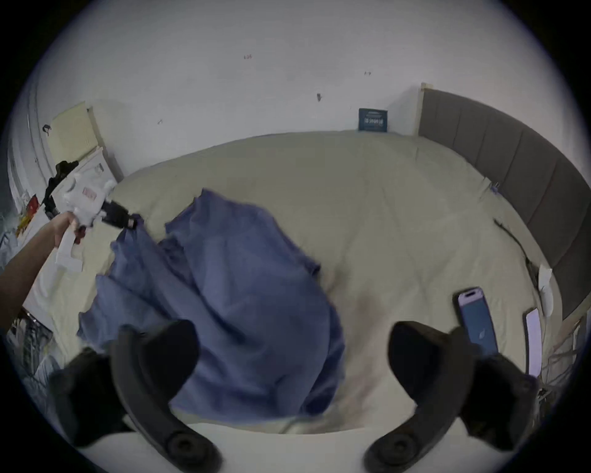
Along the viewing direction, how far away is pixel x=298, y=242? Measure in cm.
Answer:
28.3 cm or so.
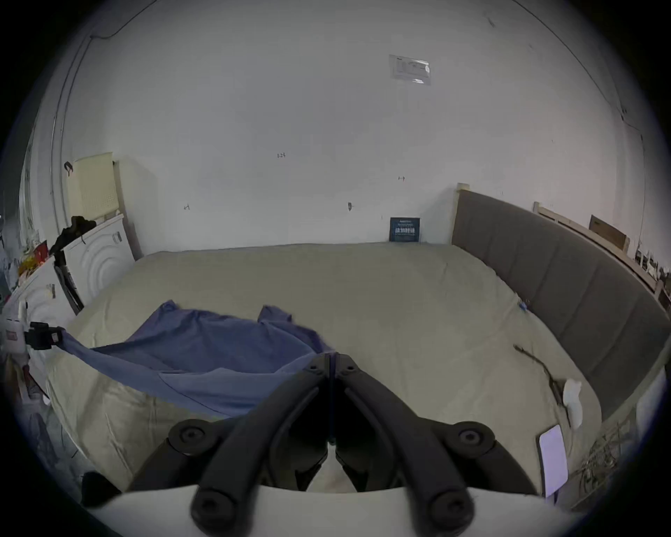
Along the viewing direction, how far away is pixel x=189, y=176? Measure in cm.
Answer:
86.5 cm or so.
